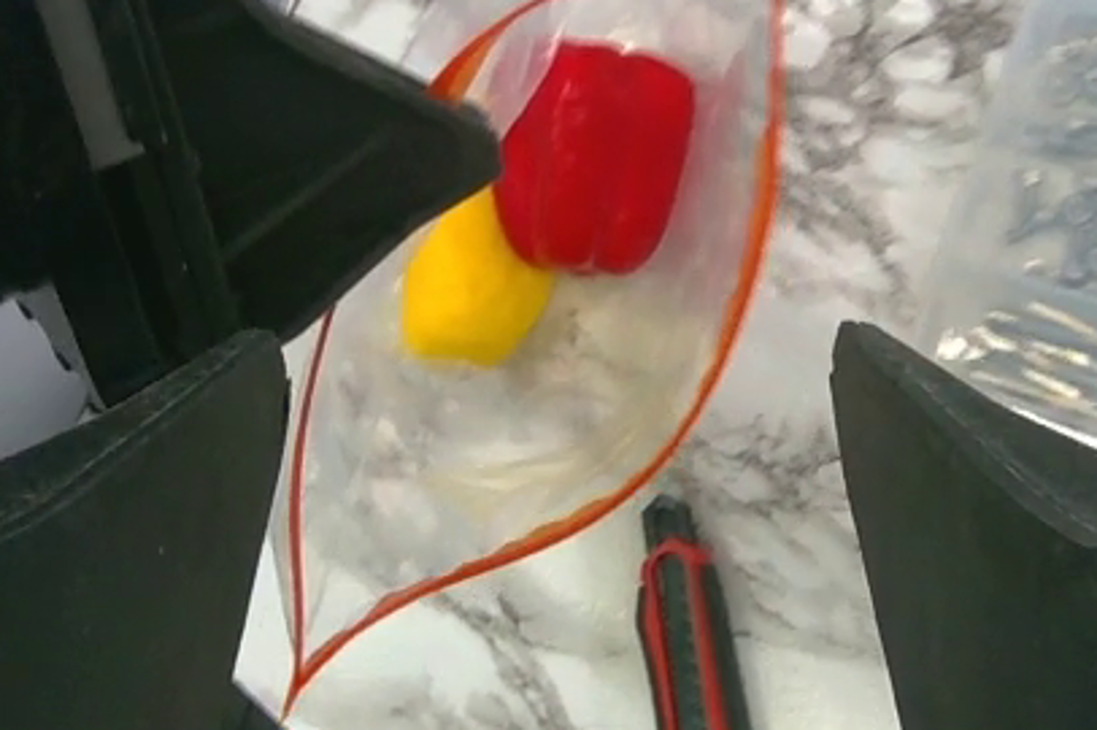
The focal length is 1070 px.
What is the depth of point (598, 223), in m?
0.39
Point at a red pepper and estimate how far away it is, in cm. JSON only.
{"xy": [595, 152], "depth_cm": 38.4}
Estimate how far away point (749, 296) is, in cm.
41.1
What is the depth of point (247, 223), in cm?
19.2
